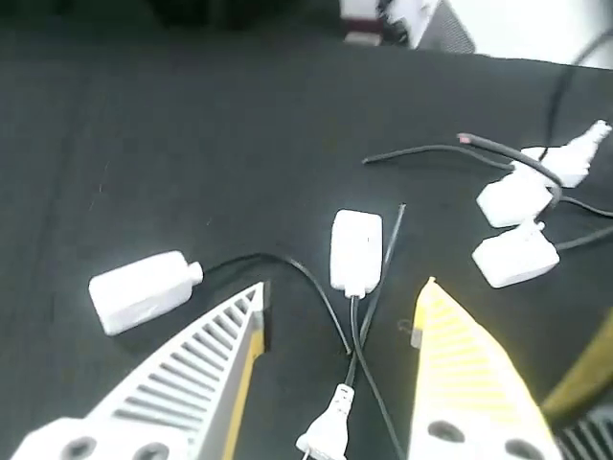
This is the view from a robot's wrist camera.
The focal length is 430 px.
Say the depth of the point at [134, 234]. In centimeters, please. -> 28.0 cm, roughly.
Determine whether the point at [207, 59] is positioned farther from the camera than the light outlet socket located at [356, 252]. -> Yes.
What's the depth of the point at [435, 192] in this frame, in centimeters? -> 33.9 cm from the camera.
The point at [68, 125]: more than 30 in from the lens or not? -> No.
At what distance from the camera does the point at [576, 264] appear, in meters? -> It's 0.315 m away.
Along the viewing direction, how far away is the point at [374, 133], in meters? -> Approximately 0.369 m.
